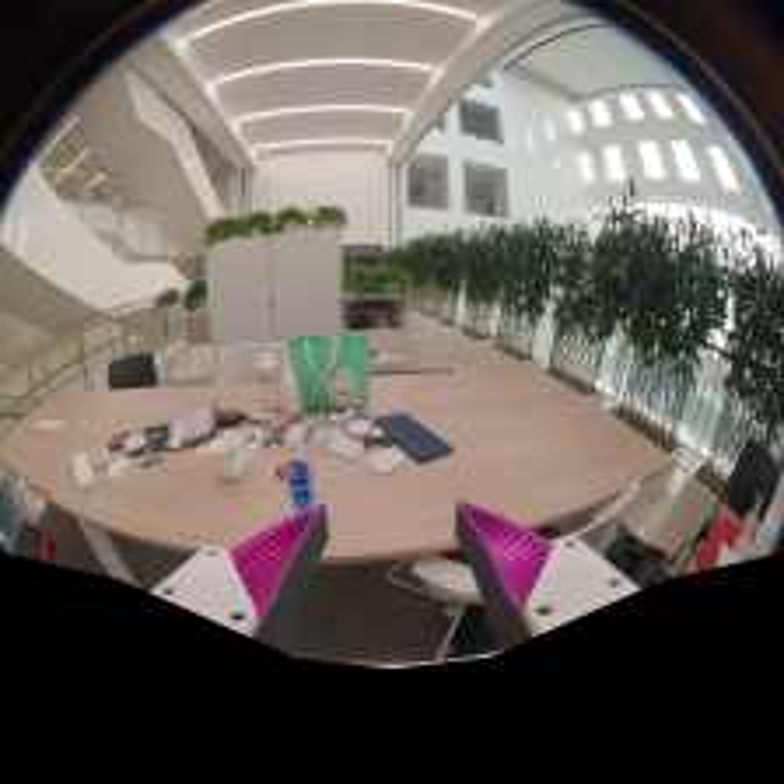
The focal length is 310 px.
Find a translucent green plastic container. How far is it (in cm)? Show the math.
Pixel: (330, 369)
Edge pixels: (295, 371), (369, 371)
Apparent size = 369 − 295 = 74 px
Actual size ≈ 26.8 cm
Depth = focal length × actual size ÷ apparent size = 310 × 26.8 ÷ 74 = 112.3 cm
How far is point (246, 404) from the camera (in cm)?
114.8
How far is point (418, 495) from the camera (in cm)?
67.7
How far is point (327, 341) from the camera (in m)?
1.03
